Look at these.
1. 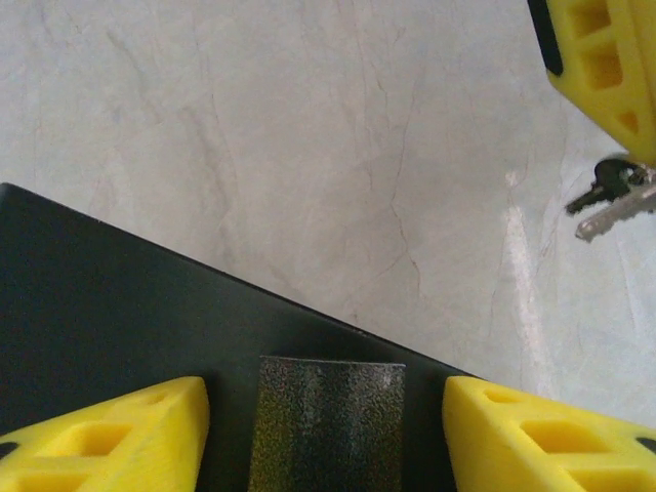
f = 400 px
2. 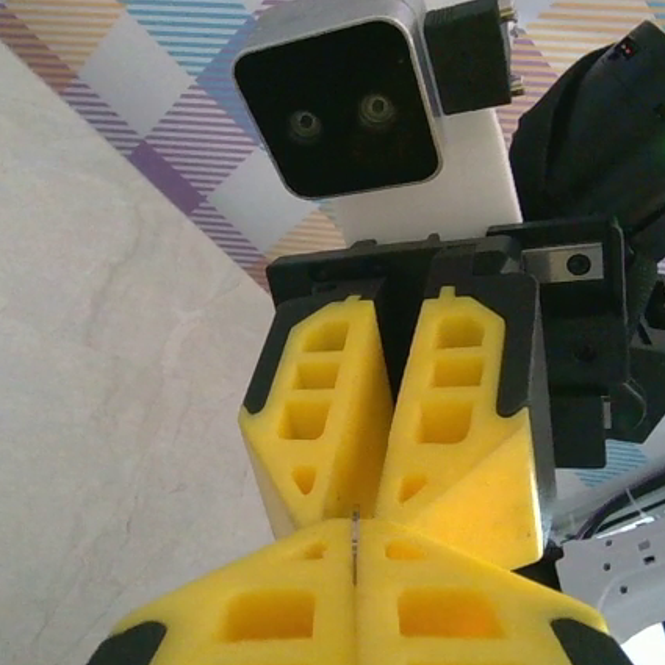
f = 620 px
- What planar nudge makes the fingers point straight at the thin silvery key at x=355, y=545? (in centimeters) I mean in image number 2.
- left by 0.0 centimeters, up by 1.1 centimeters
